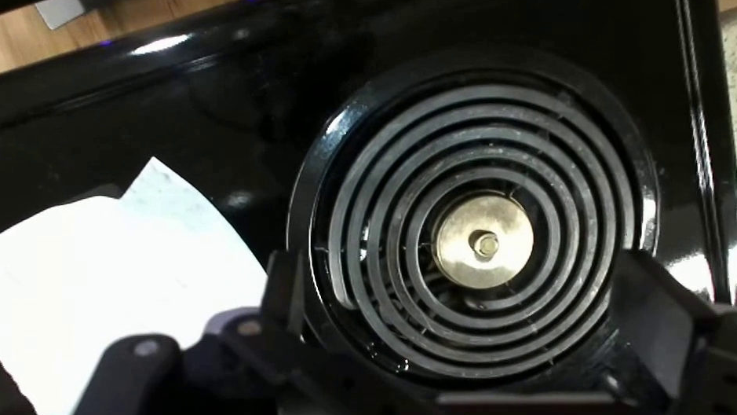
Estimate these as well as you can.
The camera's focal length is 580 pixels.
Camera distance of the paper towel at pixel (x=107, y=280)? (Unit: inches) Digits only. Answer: 13.4
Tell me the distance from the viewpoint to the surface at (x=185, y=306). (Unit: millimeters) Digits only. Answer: 351
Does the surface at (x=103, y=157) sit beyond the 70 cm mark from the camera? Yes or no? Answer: No.
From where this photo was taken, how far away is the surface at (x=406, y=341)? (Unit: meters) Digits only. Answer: 0.358
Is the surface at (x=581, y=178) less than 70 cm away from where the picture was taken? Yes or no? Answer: Yes.
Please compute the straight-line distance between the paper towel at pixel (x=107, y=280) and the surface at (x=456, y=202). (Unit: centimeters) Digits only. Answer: 21.3
